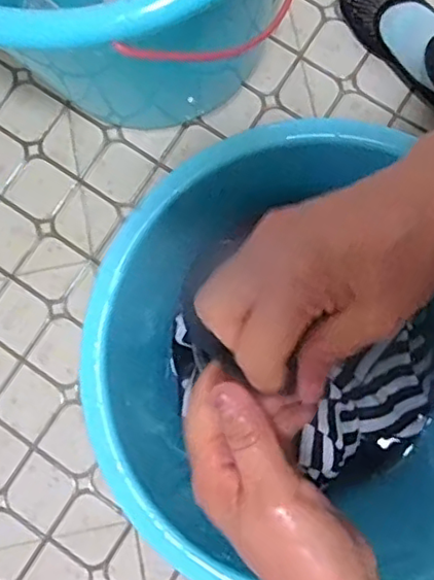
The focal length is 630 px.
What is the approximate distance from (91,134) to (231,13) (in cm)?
23.0

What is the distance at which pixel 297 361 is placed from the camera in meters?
0.298

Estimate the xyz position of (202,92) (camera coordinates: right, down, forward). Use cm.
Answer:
(-1.7, -24.5, 74.8)

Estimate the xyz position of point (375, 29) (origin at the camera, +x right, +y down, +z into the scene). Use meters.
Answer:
(0.192, -0.316, 0.716)

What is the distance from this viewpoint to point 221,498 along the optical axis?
308mm

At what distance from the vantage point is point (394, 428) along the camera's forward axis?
0.609 m

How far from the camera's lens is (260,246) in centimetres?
27.3

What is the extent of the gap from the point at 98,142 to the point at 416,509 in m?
0.544

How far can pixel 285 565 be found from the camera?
286 mm

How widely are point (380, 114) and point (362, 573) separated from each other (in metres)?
0.586

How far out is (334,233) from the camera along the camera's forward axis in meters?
0.255

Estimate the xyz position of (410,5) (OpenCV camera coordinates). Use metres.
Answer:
(0.235, -0.346, 0.714)

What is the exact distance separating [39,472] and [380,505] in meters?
0.400

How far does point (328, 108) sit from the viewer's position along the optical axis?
76.1 centimetres

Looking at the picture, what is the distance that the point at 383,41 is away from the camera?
2.355 ft

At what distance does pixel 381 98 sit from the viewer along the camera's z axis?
2.464 ft

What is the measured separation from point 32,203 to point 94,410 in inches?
16.19

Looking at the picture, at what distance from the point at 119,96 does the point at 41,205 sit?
17.6 centimetres
